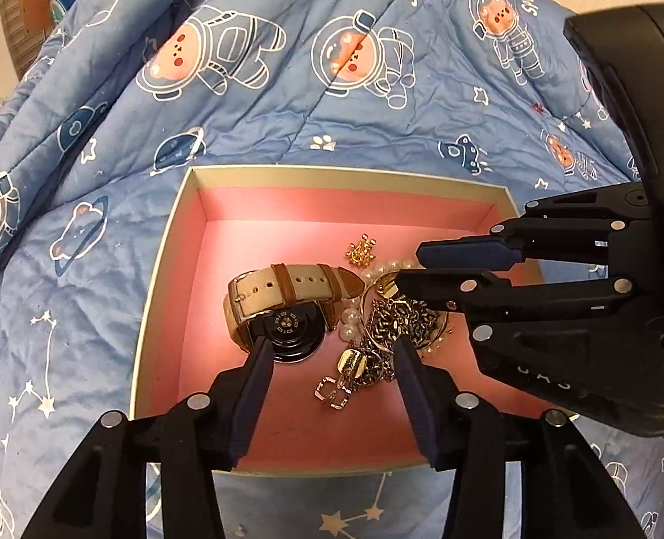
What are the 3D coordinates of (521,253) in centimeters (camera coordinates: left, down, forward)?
(-8.6, -0.7, 12.3)

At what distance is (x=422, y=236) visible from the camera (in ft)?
0.68

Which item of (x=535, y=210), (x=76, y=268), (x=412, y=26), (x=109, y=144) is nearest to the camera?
(x=535, y=210)

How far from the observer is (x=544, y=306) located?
0.08 m

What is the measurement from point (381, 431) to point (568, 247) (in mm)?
128

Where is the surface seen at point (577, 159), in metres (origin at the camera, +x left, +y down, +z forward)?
(-0.334, -0.148, 0.304)

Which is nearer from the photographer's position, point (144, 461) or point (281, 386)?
point (144, 461)

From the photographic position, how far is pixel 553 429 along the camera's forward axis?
57 millimetres

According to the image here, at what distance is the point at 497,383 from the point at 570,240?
0.320 ft

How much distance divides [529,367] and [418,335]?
0.09m

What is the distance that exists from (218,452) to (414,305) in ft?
0.44

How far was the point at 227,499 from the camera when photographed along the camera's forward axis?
0.11m

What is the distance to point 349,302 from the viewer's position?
0.559 ft

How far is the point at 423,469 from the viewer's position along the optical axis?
0.431 ft

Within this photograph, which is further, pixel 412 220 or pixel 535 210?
pixel 412 220

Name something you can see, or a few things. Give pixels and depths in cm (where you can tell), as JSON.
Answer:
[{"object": "tangled metal chain", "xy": [402, 321]}, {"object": "pearl bracelet", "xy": [349, 321]}, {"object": "gold charm", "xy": [361, 251], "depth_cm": 19.0}]

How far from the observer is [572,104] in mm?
281

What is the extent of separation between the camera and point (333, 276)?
133mm
